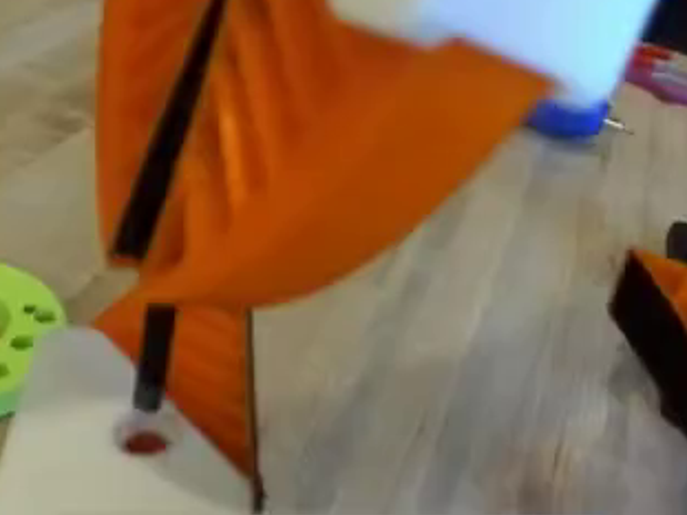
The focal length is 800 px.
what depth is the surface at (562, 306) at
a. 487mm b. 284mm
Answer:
a.
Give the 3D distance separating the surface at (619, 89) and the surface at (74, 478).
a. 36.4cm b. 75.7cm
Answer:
b.
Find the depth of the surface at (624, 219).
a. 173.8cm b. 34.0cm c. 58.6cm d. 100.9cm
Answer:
c.
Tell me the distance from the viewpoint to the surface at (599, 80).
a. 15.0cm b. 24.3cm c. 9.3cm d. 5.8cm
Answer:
c.
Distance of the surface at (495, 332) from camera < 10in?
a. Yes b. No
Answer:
b.
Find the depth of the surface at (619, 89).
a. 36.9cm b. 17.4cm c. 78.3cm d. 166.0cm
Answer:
c.
